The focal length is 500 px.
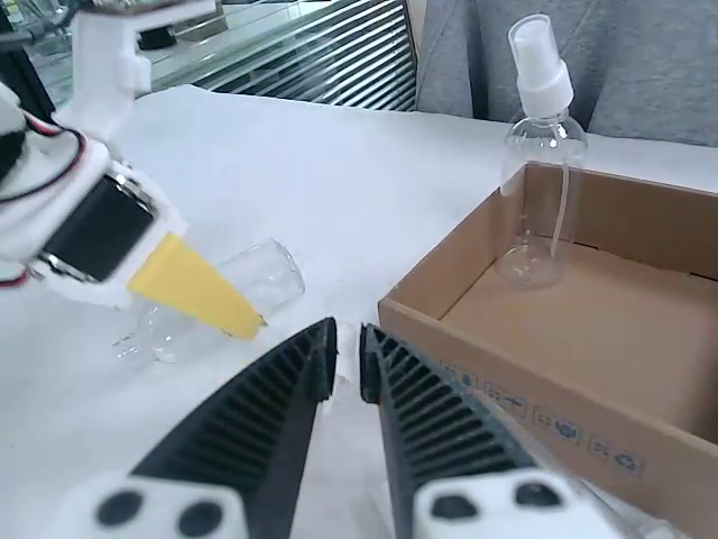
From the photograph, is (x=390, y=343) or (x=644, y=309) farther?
(x=644, y=309)

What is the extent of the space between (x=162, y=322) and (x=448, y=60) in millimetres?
366

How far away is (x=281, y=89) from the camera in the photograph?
2.919 feet

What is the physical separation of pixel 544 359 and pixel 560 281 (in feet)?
0.21

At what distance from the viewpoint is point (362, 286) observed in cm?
32.4

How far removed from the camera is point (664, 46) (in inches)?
15.23

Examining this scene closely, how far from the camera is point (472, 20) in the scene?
18.48 inches

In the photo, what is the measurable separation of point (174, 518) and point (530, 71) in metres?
0.23

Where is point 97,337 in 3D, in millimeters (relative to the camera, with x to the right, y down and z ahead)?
(-170, 42, 317)

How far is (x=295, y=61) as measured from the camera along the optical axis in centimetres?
89.9

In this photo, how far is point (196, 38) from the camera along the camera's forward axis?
2.492 feet

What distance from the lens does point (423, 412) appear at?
4.03 inches

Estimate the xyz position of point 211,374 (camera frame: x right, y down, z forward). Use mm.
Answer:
(-89, 58, 283)

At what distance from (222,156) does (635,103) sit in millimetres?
375

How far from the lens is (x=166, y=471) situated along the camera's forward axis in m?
0.08

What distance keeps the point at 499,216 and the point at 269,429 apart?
0.794 ft

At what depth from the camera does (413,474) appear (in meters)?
0.09

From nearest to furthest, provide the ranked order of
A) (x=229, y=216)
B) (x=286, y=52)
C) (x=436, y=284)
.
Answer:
(x=436, y=284), (x=229, y=216), (x=286, y=52)

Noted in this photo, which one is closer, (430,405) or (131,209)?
(430,405)

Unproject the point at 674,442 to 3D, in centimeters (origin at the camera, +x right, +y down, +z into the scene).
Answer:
(10.0, 5.7, 16.7)

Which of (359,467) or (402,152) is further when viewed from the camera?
(402,152)

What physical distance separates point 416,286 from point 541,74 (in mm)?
116

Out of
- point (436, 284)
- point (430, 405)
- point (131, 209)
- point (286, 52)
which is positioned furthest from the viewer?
point (286, 52)
